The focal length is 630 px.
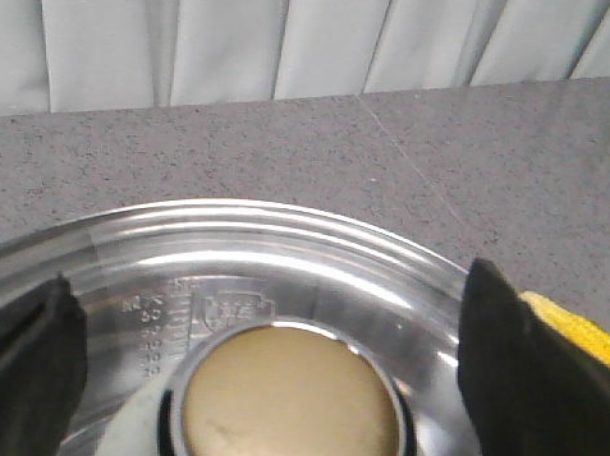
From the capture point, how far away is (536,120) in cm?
61.6

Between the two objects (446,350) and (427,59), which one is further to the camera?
(427,59)

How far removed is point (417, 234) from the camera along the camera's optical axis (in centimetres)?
45.6

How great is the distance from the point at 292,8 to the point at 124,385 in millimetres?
372

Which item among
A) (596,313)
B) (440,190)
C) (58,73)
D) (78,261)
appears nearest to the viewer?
(78,261)

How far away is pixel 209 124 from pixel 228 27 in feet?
0.263

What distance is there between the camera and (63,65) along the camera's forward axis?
1.510 ft

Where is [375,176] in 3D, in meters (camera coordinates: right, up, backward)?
(0.056, 0.041, -0.501)

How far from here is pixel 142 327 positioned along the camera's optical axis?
8.98 inches

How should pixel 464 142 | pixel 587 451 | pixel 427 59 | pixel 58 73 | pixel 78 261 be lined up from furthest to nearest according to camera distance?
pixel 427 59
pixel 464 142
pixel 58 73
pixel 78 261
pixel 587 451

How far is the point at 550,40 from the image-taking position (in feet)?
2.140

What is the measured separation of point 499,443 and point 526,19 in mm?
598

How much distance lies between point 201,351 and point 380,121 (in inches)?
18.56

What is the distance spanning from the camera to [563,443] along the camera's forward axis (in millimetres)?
85

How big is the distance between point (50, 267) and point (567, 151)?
0.504 meters

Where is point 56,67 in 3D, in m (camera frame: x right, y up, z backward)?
(-0.185, 0.120, -0.459)

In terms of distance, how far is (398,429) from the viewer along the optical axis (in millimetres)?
112

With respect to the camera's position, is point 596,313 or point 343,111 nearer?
point 596,313

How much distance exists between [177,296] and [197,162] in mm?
257

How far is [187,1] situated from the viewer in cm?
46.5

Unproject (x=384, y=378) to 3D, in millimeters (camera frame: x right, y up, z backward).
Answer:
(15, -28, -121)

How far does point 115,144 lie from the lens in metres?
0.471

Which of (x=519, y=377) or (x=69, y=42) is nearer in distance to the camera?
(x=519, y=377)
